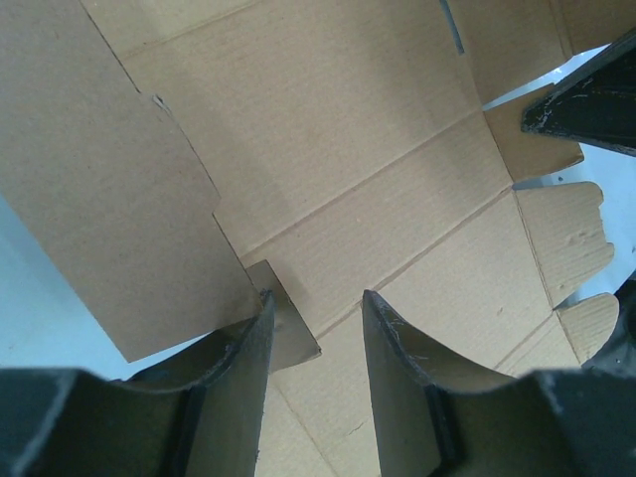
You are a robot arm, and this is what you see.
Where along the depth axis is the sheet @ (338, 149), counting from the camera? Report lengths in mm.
approximately 173 millimetres
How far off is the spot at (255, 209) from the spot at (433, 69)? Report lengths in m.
approximately 0.116 metres
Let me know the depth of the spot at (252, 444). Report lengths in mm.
approximately 106 millimetres
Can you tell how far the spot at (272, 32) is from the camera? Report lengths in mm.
approximately 156 millimetres
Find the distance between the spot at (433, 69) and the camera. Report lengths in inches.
approximately 7.5 inches
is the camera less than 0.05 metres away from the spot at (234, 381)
nope
